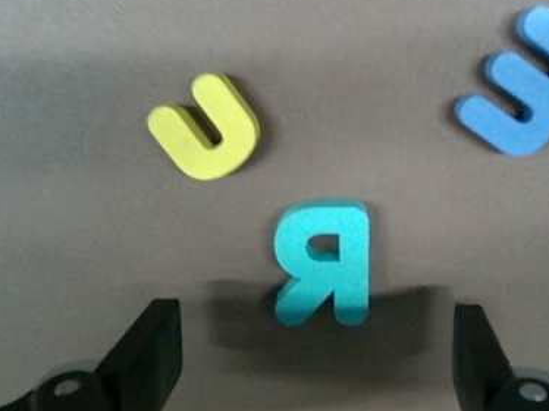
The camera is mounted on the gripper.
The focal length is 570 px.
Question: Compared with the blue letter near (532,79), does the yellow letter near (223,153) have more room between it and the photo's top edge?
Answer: yes

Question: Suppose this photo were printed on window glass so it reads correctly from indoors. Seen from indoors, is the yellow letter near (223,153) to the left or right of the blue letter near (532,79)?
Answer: left

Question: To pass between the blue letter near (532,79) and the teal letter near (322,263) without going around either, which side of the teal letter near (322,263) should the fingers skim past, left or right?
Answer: right

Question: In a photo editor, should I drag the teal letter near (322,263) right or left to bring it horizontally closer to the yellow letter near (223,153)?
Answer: left

